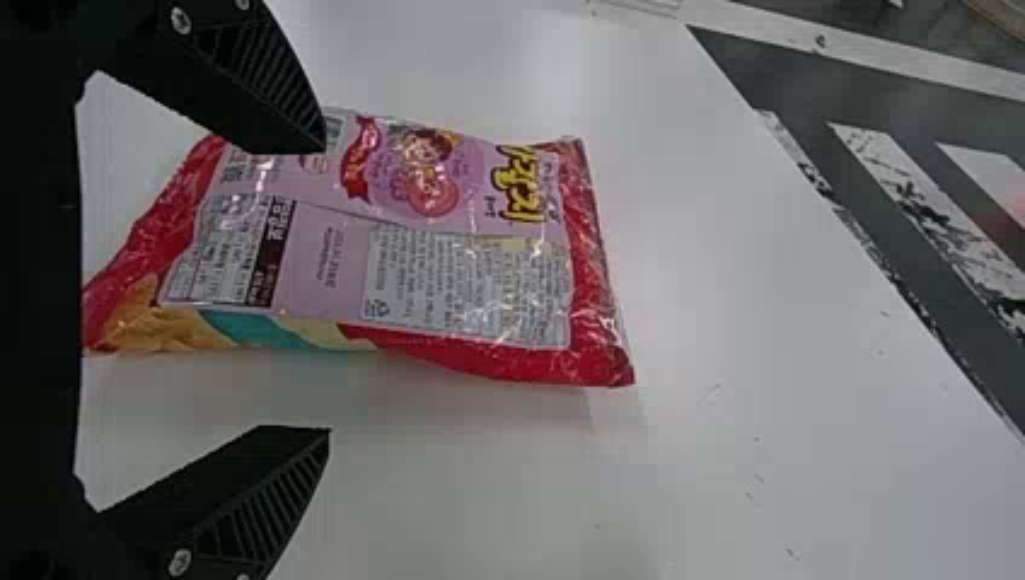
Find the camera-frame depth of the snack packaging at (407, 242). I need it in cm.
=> 25.5
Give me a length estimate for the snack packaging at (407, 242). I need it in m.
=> 0.232
